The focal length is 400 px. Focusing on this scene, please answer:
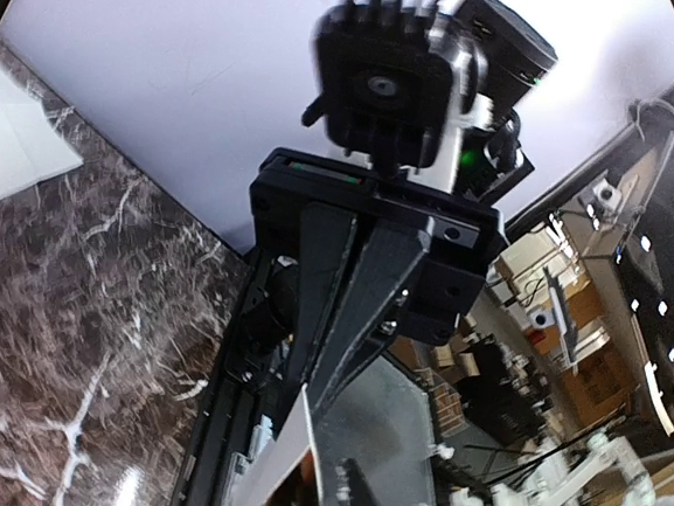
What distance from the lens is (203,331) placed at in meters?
0.494

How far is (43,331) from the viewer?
0.308 m

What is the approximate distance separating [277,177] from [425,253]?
62 millimetres

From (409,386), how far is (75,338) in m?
0.717

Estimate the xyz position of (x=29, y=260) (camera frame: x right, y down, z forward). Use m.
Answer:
(-0.323, 0.005, 0.337)

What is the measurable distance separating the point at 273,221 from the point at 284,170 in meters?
0.021

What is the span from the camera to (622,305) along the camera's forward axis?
13.982 feet

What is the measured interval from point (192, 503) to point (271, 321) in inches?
10.03

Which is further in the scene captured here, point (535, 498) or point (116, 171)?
point (535, 498)

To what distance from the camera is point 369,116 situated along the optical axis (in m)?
0.104

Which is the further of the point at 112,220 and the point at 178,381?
the point at 112,220

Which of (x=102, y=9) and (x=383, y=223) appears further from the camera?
(x=102, y=9)

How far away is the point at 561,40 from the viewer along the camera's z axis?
1.745 feet

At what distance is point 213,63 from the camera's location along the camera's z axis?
0.569 metres

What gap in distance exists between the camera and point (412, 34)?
0.250ft

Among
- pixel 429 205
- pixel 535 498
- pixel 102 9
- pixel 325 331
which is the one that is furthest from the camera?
pixel 535 498

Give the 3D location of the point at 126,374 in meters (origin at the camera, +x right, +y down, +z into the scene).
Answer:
(-0.216, 0.125, 0.361)

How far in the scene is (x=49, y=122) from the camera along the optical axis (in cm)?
46.8

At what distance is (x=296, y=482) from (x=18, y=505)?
0.297m

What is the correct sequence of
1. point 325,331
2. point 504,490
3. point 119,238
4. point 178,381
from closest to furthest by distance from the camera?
point 325,331 < point 178,381 < point 119,238 < point 504,490

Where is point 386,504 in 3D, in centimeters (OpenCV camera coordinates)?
(8.2, 39.2, 54.2)

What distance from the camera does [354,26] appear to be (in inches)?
3.11

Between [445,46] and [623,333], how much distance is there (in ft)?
17.992
